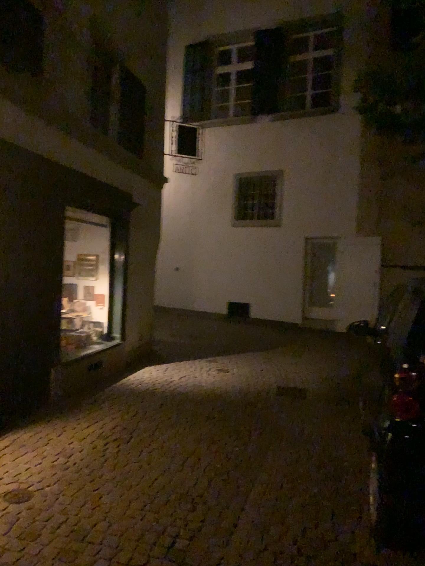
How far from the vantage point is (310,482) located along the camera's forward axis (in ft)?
11.2

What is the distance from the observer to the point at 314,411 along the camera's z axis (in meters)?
4.91

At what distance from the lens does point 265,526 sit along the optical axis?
2826 mm

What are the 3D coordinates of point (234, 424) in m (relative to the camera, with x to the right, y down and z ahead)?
(0.22, 1.41, 4.50)

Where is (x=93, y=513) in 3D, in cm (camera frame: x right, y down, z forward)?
(-71, 142, 283)

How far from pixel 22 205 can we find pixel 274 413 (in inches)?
124

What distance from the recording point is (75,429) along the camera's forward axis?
4.09 metres

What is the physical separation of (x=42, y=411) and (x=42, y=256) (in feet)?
4.80

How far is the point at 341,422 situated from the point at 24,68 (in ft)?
14.3

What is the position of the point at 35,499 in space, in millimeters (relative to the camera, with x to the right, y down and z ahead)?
(-1091, 1381, 2922)

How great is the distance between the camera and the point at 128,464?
351 cm

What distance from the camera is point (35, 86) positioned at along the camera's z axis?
412 cm

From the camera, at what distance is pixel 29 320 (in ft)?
14.1

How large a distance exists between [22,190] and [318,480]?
3333mm

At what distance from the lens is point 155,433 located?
164 inches

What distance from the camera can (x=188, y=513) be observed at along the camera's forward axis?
2918 mm
